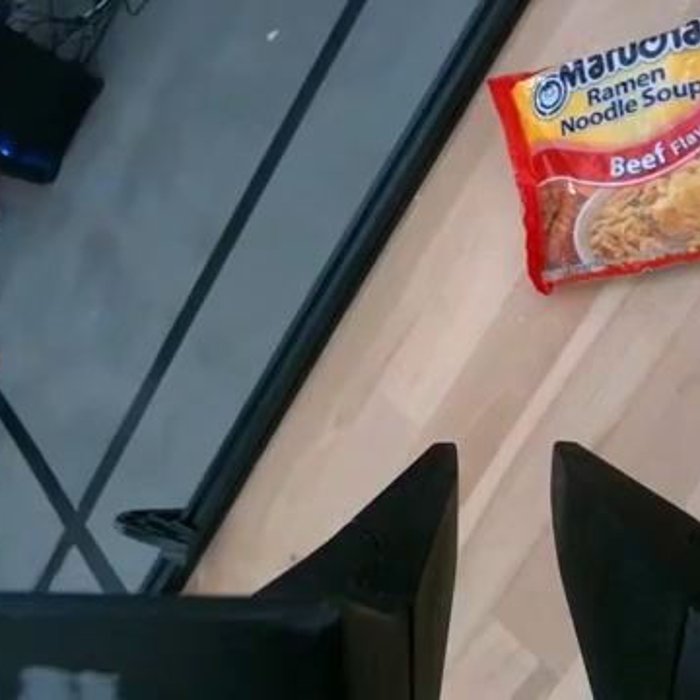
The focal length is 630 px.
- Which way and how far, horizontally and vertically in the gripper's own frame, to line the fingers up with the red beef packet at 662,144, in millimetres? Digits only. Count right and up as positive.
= 91, 48
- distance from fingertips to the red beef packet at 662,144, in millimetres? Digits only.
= 237
